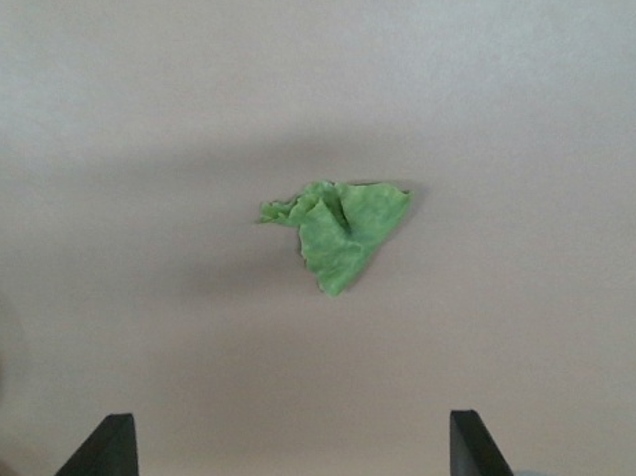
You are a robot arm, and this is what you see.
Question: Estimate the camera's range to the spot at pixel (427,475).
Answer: 52.3 cm

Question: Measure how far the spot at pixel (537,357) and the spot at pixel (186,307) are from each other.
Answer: 32.6 cm

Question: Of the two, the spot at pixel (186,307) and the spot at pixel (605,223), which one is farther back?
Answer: the spot at pixel (186,307)

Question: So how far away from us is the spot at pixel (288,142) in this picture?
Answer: 45.4 cm

